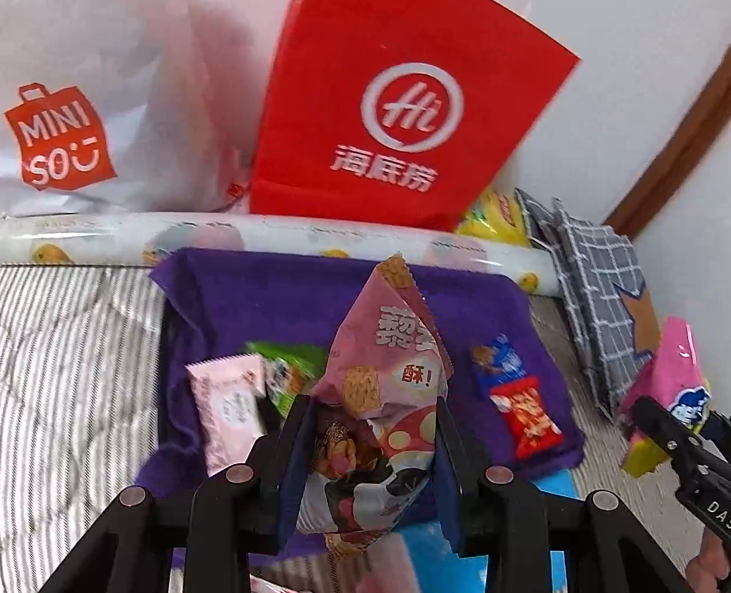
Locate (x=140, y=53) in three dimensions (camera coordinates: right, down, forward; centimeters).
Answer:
(-13.9, -15.3, 15.4)

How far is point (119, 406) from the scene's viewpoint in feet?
0.64

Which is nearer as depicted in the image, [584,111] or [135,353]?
[135,353]

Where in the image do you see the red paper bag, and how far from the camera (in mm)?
(398, 91), 257 mm

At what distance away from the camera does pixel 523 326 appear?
0.35 metres

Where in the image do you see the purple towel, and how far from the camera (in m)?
[269,302], 0.286 m

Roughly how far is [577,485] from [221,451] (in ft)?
1.09

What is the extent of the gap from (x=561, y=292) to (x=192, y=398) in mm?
442

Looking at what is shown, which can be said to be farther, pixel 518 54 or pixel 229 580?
pixel 518 54

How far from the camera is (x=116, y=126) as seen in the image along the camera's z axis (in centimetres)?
18.6

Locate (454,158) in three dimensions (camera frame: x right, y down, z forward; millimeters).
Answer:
(83, -130, 316)

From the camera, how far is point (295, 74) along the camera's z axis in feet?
0.76

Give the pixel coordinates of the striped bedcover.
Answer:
(40, 361)

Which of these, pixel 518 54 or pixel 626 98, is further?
pixel 626 98

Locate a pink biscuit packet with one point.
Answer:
(386, 385)

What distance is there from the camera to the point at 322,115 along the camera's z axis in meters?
0.27

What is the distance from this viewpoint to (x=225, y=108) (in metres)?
0.33

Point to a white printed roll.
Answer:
(87, 235)

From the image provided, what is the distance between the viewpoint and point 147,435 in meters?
0.19

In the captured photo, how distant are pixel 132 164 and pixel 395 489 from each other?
267 millimetres

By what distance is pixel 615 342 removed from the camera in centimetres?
40.7

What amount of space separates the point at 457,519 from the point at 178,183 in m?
0.30
